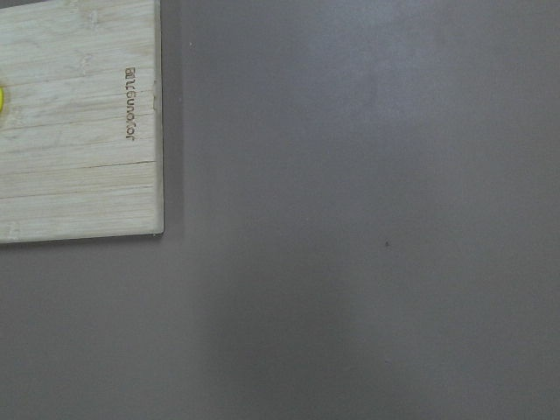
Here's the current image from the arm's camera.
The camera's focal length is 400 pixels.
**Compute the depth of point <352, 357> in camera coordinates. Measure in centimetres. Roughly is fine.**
34 cm

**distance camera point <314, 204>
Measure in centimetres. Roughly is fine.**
36 cm

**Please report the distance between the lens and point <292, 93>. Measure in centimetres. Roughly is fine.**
37 cm

